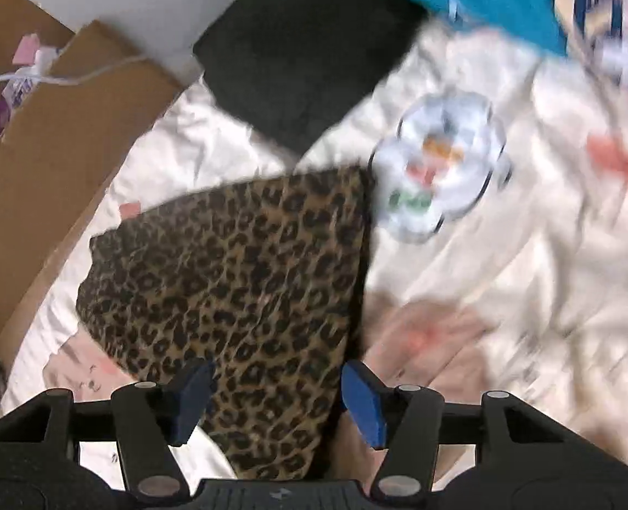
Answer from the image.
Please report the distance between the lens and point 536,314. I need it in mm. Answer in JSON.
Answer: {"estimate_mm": 322}
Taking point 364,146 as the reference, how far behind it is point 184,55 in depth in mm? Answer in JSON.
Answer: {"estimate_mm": 145}
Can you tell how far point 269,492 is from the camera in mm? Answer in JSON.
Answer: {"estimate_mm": 55}
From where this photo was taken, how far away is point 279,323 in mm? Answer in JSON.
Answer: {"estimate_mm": 404}
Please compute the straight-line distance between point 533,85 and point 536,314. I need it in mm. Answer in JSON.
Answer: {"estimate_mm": 244}
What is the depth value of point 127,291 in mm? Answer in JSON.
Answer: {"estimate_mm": 479}
